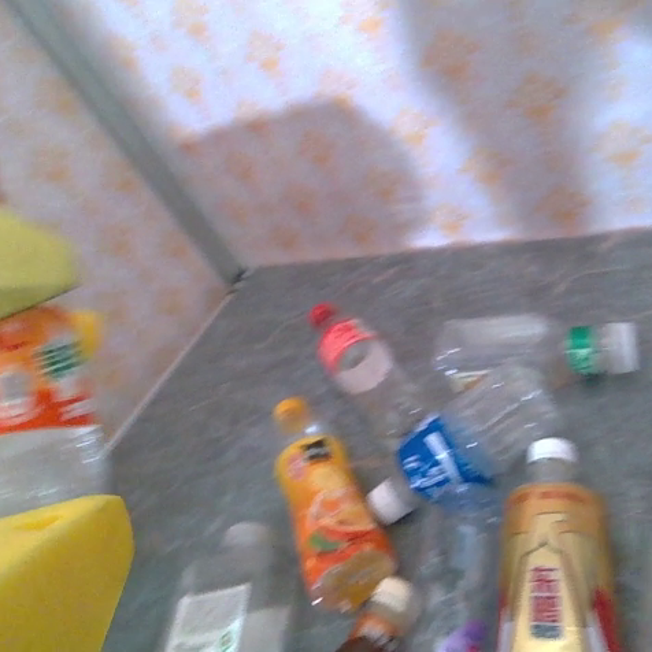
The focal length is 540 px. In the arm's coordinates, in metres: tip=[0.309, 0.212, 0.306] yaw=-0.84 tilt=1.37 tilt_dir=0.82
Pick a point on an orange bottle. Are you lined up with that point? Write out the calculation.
Orange bottle: pixel (344, 552)
Where the gripper would land if it went straight down: below the picture
Error right in the picture ~ -0.140 m
Error up in the picture ~ 0.133 m
Picture right, in the arm's axes = (cos(yaw), sin(yaw)) = (cos(-0.84), sin(-0.84)) = (0.667, -0.745)
Picture up, in the arm's axes = (-sin(yaw), cos(yaw)) = (0.745, 0.667)
Move = error right * picture right + error up * picture up = -0.140 * (0.667, -0.745) + 0.133 * (0.745, 0.667) = (0.006, 0.193) m
New position = tip + move = (0.309, 0.212) + (0.006, 0.193) = (0.315, 0.405) m
Distance to move = sqrt(0.006**2 + 0.193**2) = 0.193 m
Lined up (within 0.02 m)? 0.193 >= 0.02, so no
